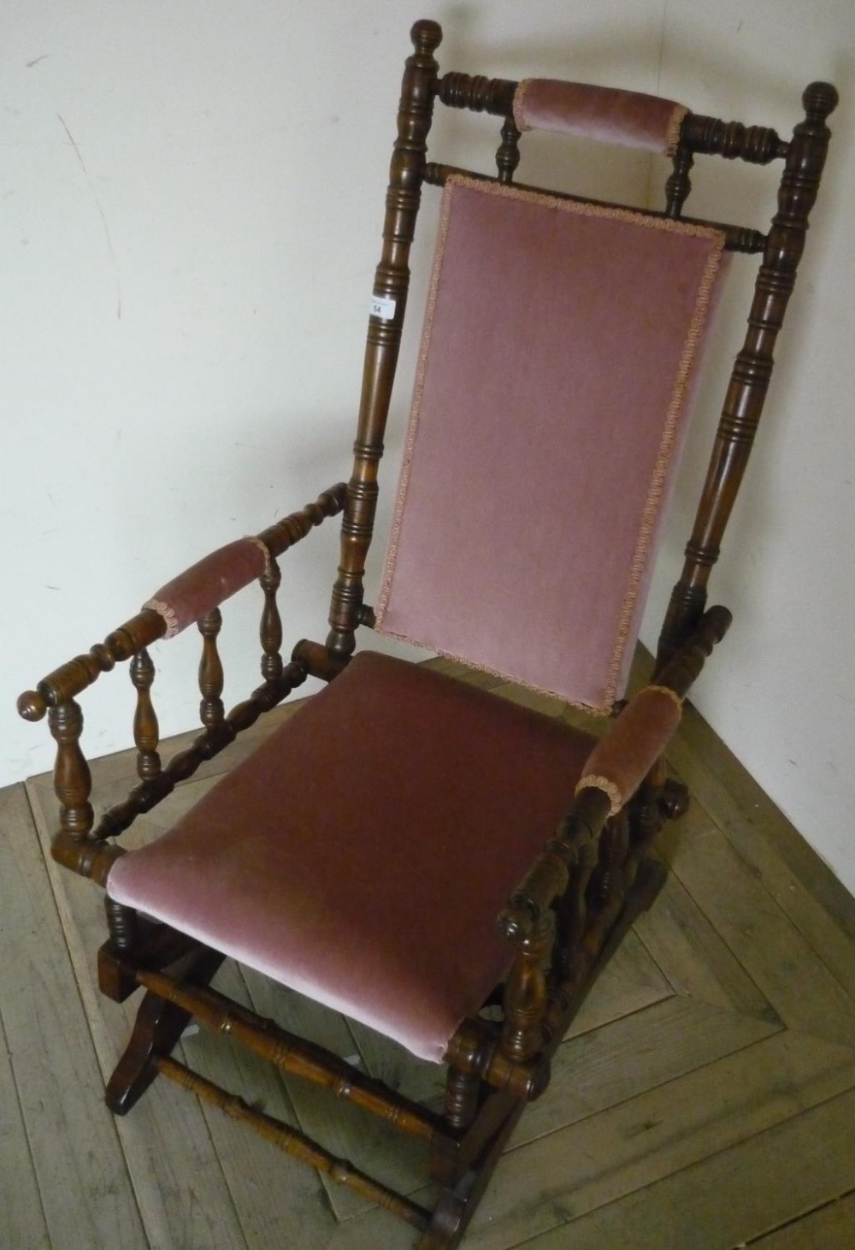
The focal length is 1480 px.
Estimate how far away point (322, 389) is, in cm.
201.0
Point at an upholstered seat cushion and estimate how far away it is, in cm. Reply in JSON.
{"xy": [370, 848], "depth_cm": 156.1}
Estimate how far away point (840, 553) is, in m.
1.890
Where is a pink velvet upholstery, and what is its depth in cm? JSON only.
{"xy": [543, 434], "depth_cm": 165.2}
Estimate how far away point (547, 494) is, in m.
1.669
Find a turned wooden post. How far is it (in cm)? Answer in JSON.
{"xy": [386, 331], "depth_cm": 169.3}
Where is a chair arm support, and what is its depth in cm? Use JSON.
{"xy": [613, 775], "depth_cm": 141.3}
